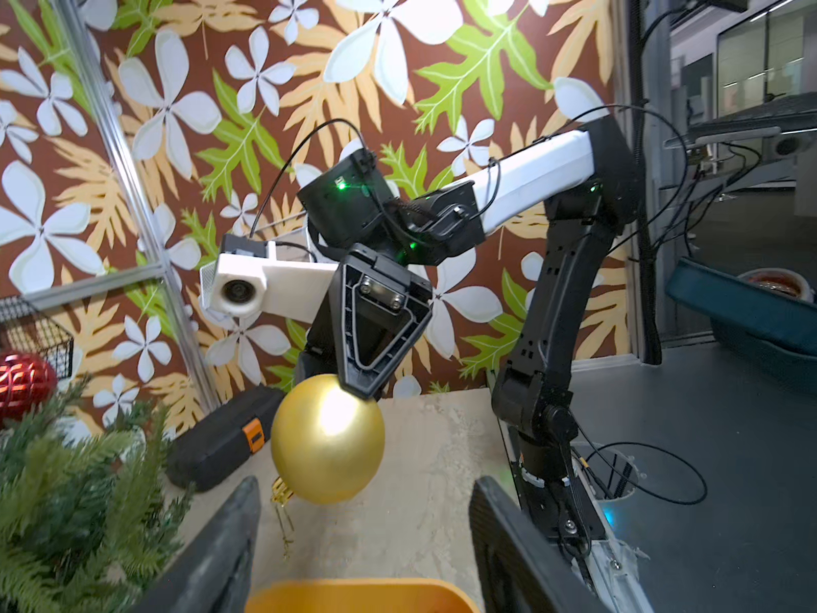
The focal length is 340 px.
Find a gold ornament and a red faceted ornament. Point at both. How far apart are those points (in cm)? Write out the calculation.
Gold ornament: at (326, 432), depth ≈ 15.7 cm
Red faceted ornament: at (13, 377), depth ≈ 24.1 cm
Offset across the image ≈ 23.1 cm
Depth offset = 24.1 - 15.7 = 8.4 cm
Straight-line distance = sqrt(offset across the image^2 + depth offset^2) = sqrt(23.1^2 + 8.4^2) = 24.6 cm
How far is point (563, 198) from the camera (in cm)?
41.4
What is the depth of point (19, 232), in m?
0.594
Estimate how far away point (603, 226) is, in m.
0.408
